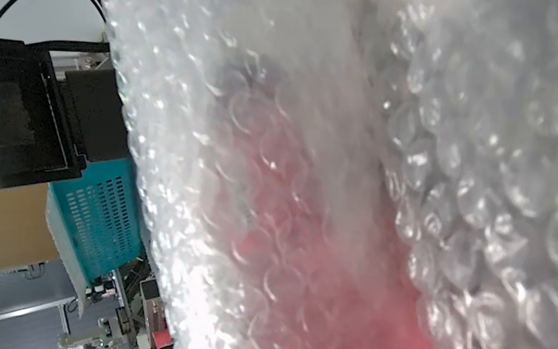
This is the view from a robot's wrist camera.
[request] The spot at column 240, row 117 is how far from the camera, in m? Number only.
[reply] 0.120
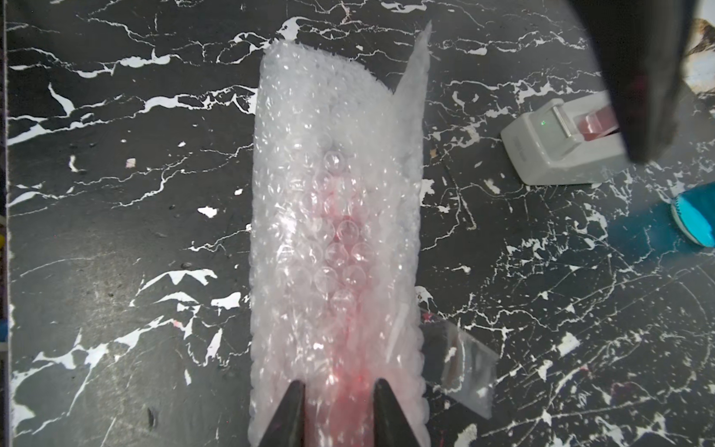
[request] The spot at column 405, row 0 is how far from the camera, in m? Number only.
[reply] 0.282
